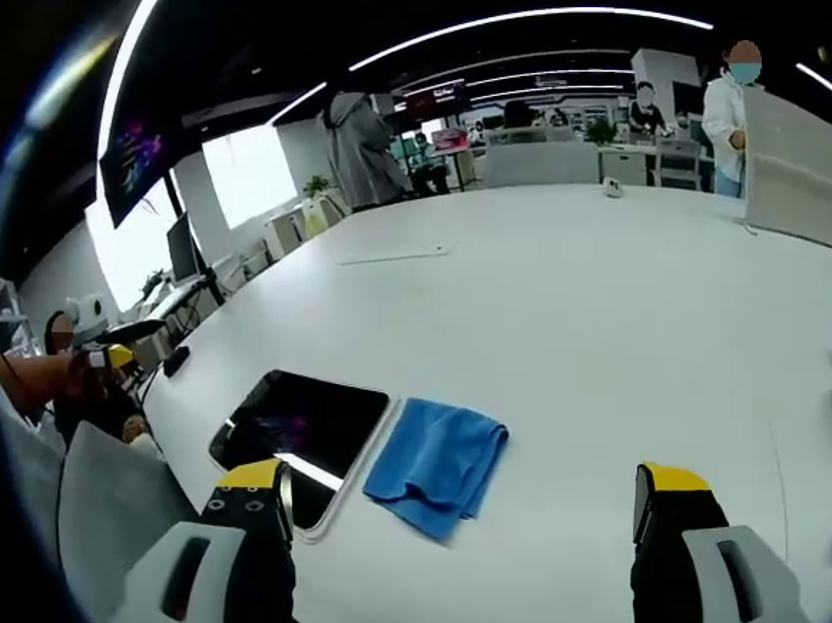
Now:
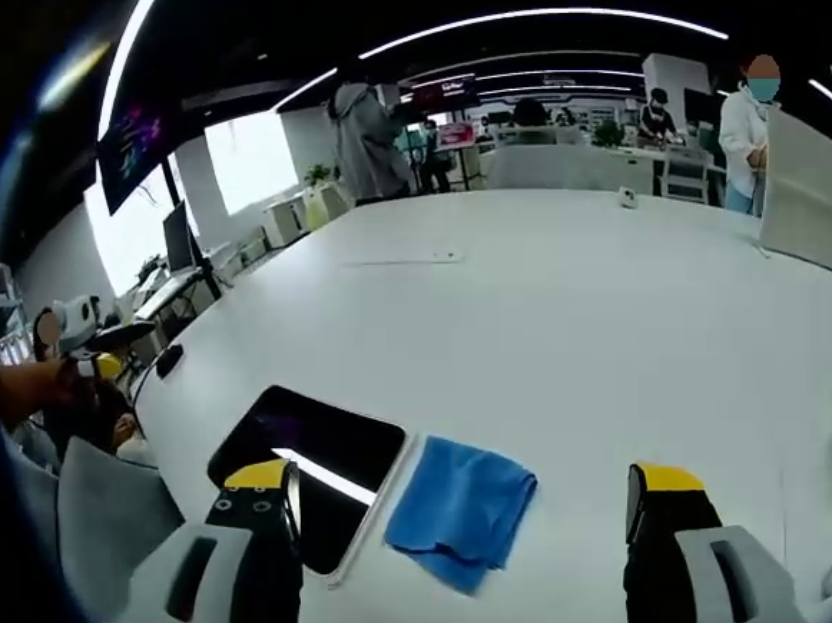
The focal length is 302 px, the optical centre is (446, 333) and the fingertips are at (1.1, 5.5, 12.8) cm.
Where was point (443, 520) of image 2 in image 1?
[417, 469]
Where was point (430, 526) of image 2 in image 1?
[405, 475]
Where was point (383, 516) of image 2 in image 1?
[364, 470]
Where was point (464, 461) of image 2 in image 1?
[438, 417]
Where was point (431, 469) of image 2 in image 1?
[409, 425]
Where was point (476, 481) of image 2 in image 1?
[449, 434]
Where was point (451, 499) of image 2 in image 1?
[426, 450]
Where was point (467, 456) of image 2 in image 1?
[441, 412]
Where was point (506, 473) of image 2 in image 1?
[477, 425]
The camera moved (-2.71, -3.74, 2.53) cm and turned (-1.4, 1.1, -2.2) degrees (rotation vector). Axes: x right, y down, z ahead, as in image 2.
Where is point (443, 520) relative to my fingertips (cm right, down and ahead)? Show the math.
In image 1: (417, 469)
Lens distortion: too large to triangulate
Depth by eye ≈ 18.2 cm
Right of the camera ≈ -0.2 cm
Down from the camera ≈ 13.1 cm
Offset = (right, down, depth) - fingertips = (-0.2, 13.1, 18.2) - (1.1, 5.5, 12.8) = (-1.3, 7.6, 5.4) cm
Between the fingers? no
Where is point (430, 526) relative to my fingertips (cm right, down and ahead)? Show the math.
In image 1: (405, 475)
Lens distortion: too large to triangulate
Depth by eye ≈ 18.6 cm
Right of the camera ≈ -1.1 cm
Down from the camera ≈ 14.0 cm
Offset = (right, down, depth) - fingertips = (-1.1, 14.0, 18.6) - (1.1, 5.5, 12.8) = (-2.2, 8.5, 5.8) cm
Between the fingers? no
